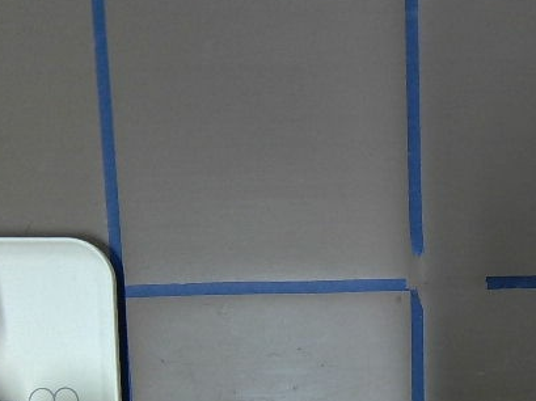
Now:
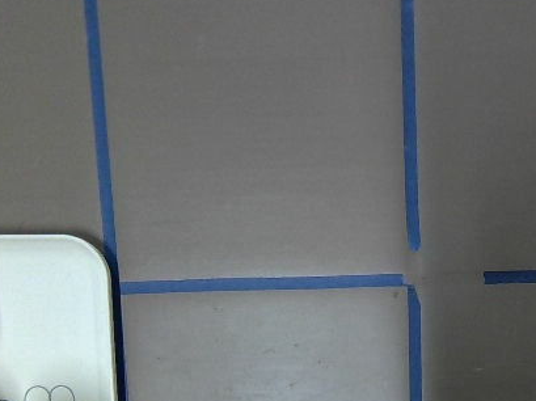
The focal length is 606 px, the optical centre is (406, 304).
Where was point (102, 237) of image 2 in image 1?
[108, 241]
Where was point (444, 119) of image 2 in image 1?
[448, 126]
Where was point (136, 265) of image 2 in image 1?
[141, 268]
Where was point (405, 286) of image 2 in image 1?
[408, 290]
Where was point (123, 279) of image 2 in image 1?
[128, 282]
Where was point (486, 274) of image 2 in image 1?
[489, 279]
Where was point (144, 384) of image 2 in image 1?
[148, 387]
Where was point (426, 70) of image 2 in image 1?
[430, 76]
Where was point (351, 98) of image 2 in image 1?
[356, 104]
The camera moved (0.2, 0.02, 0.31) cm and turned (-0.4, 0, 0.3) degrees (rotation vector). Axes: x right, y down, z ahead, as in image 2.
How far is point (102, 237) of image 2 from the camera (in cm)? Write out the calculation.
In image 1: (108, 241)
Lens distortion: small
With the camera's turn undone = (108, 241) rotated by (0.4, 0, -0.3) degrees = (107, 238)
Shift in x = 107 − 102 = 5 px, too small to triangulate
Depth ≈ 48.0 cm
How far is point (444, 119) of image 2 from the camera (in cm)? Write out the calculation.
In image 1: (448, 126)
Lens distortion: small
With the camera's turn undone = (448, 126) rotated by (0.4, 0, -0.3) degrees = (447, 121)
Shift in x = 447 − 444 = 3 px, too small to triangulate
Depth ≈ 46.9 cm
